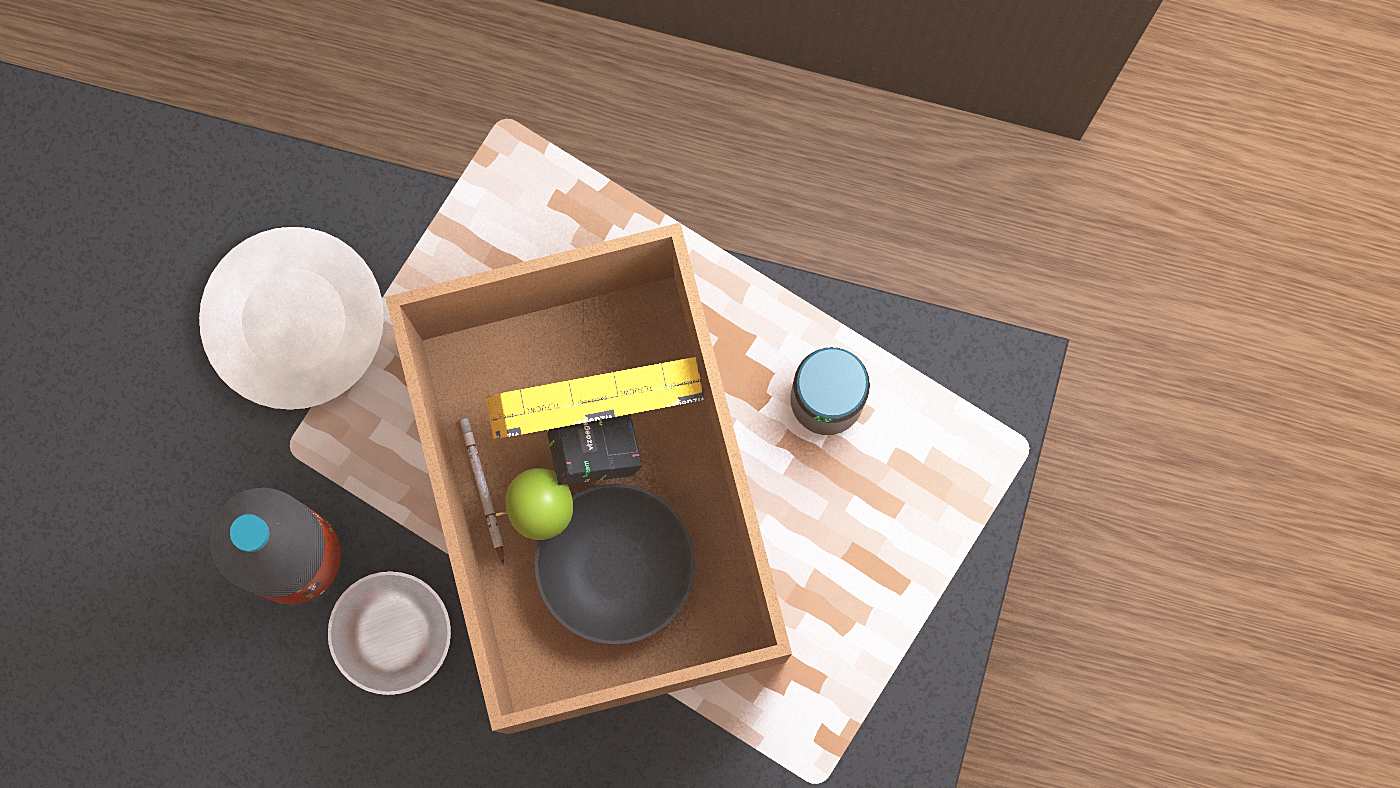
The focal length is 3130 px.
Depth to the pen @ 482,487, please. [m] Format: JSON
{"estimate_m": 2.86}

Where along the depth axis is the plate @ 291,318, counting from the camera, in m? Format: JSON
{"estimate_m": 2.88}

Check: the jar @ 829,390 nearer than 6 metres to camera? Format: JSON
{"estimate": true}

Is the bottle @ 277,547 set back farther from the camera than pixel 1225,720? Format: JSON
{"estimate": false}

please estimate depth for pixel 703,585
[m] Format: JSON
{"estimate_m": 2.86}

Pixel 499,631 and pixel 1033,630: which is further from the camera? Format: JSON
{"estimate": "pixel 1033,630"}

What depth does the camera see pixel 542,582 at, in m? Format: JSON
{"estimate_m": 2.82}

Checking: how far is pixel 104,327 from my camera right now, in m? Format: JSON
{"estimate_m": 2.89}

